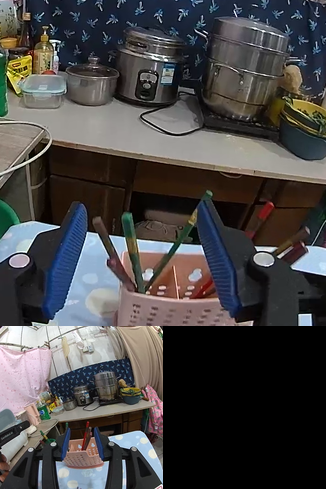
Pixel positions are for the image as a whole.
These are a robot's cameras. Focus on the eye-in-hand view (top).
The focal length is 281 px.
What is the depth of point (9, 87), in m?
0.982
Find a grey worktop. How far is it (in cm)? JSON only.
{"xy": [185, 142], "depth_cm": 79.4}
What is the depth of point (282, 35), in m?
0.788
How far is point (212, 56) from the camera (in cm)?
87.3
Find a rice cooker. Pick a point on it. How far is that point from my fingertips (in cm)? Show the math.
Where the fingertips would meet: at (140, 205), depth ≈ 13.1 cm
Rice cooker: at (146, 75), depth ≈ 93.1 cm
Forward = object depth - fingertip depth = 93.1 - 13.1 = 80.0 cm
Right of the fingertips ≈ 2.1 cm
Down from the fingertips ≈ -22.9 cm
Distance = √(forward² + right² + down²) = √(80.0² + 2.1² + (-22.9)²) = 83.2 cm
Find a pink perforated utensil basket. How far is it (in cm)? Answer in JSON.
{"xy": [175, 310], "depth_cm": 24.6}
